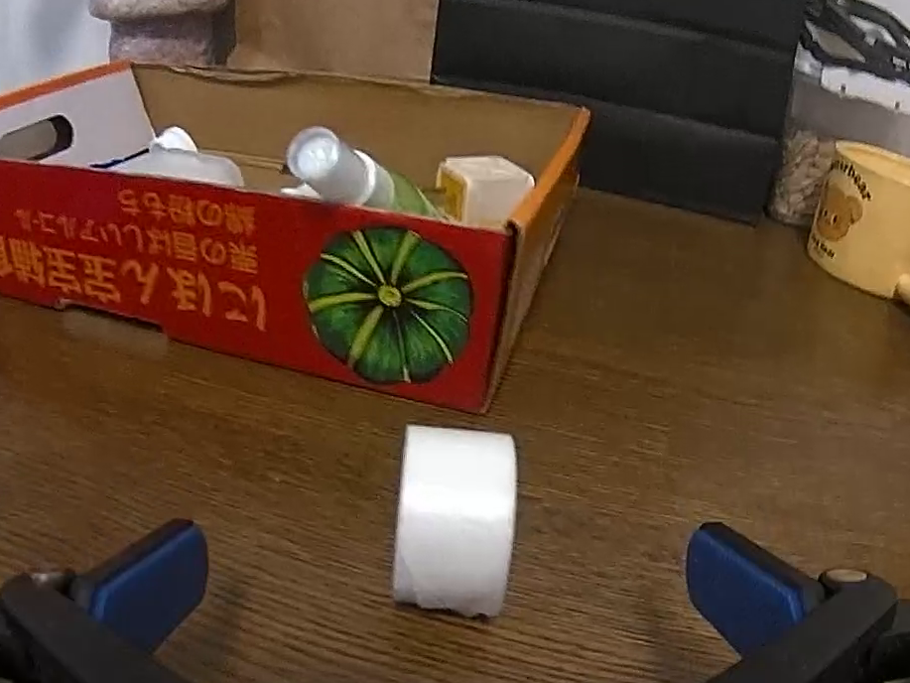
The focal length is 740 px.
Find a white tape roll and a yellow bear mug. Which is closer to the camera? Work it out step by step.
White tape roll: pixel (460, 477), depth ≈ 16.7 cm
Yellow bear mug: pixel (891, 230), depth ≈ 39.0 cm
Compare the depths: 16.7 < 39.0
Answer: white tape roll
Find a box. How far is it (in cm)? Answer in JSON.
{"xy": [218, 266], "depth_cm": 25.9}
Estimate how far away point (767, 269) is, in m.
0.42
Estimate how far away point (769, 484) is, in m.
0.24
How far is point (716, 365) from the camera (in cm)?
31.6
